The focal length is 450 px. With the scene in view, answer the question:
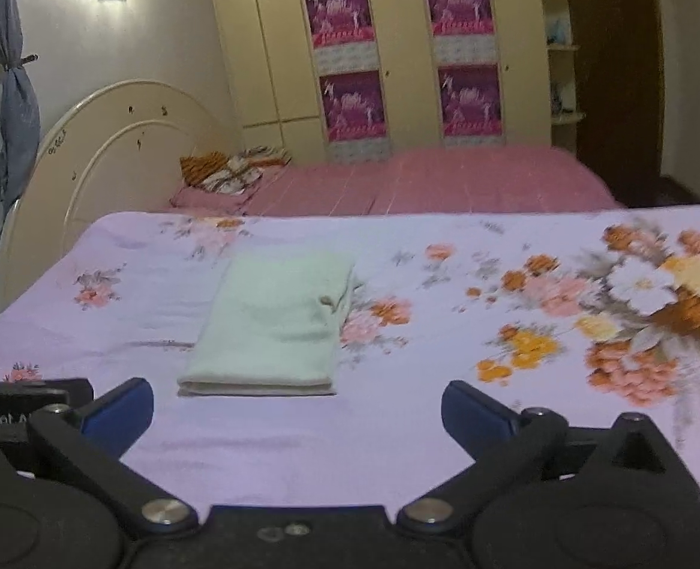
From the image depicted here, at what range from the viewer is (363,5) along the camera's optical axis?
2401 millimetres

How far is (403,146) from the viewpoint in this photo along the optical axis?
2.846 m

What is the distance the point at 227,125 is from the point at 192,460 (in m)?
2.672

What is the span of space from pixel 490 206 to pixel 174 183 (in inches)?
57.99

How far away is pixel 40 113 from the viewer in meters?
1.220

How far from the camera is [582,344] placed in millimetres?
501

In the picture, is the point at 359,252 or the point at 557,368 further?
the point at 359,252

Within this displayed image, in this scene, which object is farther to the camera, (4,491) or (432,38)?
(432,38)

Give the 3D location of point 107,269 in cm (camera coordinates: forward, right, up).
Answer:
(76.8, -46.5, 2.7)

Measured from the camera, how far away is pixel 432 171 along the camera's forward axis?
1.991 m

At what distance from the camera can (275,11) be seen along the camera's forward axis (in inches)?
97.07

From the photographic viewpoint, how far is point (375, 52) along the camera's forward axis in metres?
2.555

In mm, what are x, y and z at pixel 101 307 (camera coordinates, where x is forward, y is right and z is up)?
(678, -424, -40)

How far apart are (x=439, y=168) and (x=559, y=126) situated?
1.564 m

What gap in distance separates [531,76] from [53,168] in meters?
2.722

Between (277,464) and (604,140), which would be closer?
(277,464)

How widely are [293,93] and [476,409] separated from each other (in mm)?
2966

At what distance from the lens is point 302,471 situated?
393 millimetres

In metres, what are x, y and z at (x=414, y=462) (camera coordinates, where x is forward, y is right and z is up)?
(0.391, 0.063, -0.165)

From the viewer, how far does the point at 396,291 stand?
26.04 inches

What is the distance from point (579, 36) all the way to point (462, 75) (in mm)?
1150

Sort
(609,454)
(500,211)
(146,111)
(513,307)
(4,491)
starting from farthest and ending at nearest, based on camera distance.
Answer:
1. (146,111)
2. (500,211)
3. (513,307)
4. (609,454)
5. (4,491)

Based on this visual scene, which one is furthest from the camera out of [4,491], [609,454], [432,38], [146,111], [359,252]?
[432,38]
